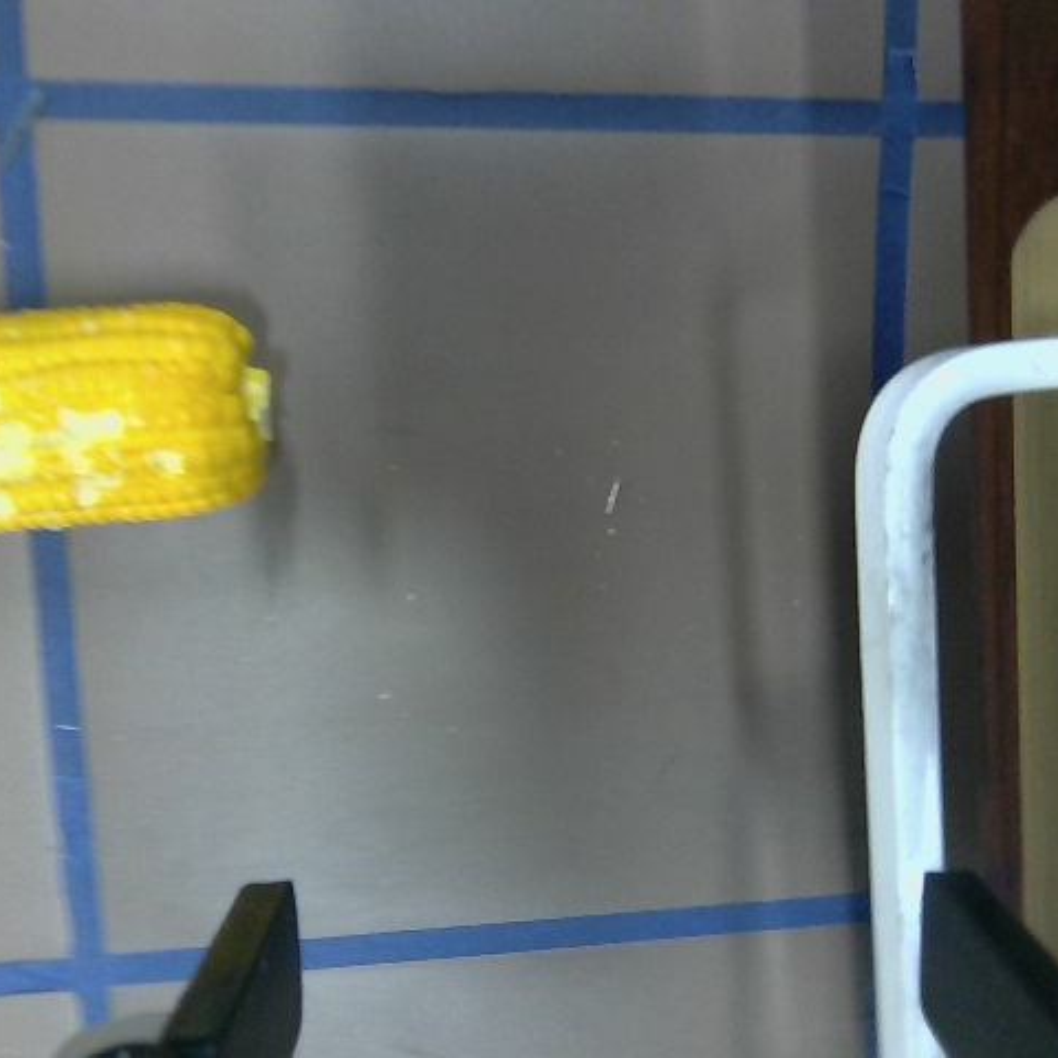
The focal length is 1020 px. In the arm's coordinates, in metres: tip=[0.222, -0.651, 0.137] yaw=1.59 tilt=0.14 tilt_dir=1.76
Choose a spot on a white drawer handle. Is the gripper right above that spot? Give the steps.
White drawer handle: pixel (902, 664)
Going straight down, the gripper lands at: (501, 687)
Gap right in the picture: about 0.048 m
Gap up in the picture: about 0.036 m
Picture right, in the arm's axes = (cos(yaw), sin(yaw)) = (cos(1.59), sin(1.59)) = (-0.019, 1.000)
Picture up, in the arm's axes = (-sin(yaw), cos(yaw)) = (-1.000, -0.019)
Move = gap right * picture right + gap up * picture up = 0.048 * (-0.019, 1.000) + 0.036 * (-1.000, -0.019) = (-0.037, 0.047) m
Target = tip + move = (0.222, -0.651) + (-0.037, 0.047) = (0.185, -0.604) m
Distance to move = sqrt((-0.037)^2 + 0.047^2) = 0.060 m
Lined up (within 0.02 m)? 0.060 >= 0.02, so no
